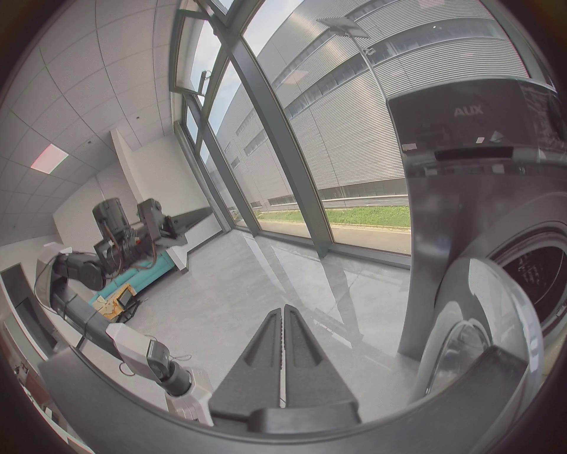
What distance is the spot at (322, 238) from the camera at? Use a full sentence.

The spot at (322, 238) lies at roughly 1.263 metres from the camera.

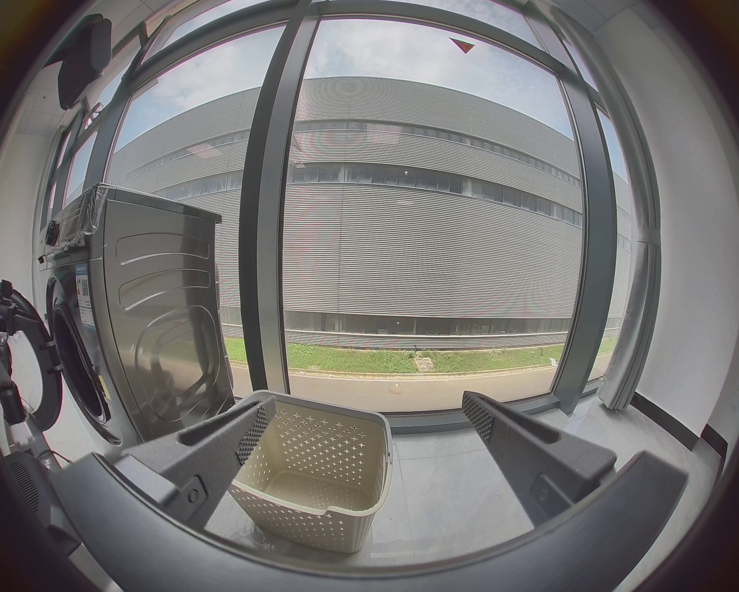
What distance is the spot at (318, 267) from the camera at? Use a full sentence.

The spot at (318, 267) lies at roughly 0.686 metres from the camera.

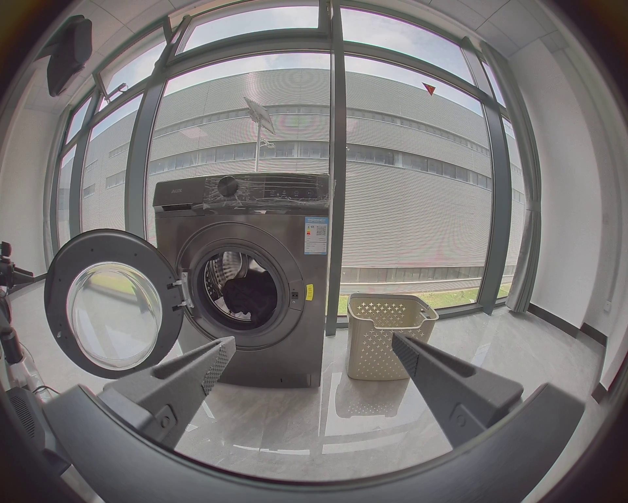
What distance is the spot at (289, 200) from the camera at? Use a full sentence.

The spot at (289, 200) lies at roughly 0.461 metres from the camera.

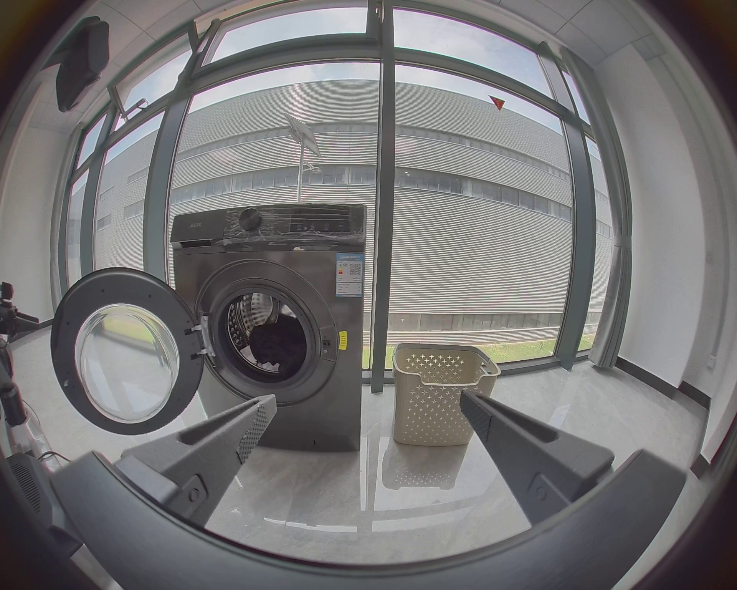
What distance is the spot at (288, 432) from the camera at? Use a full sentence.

The spot at (288, 432) lies at roughly 0.590 metres from the camera.

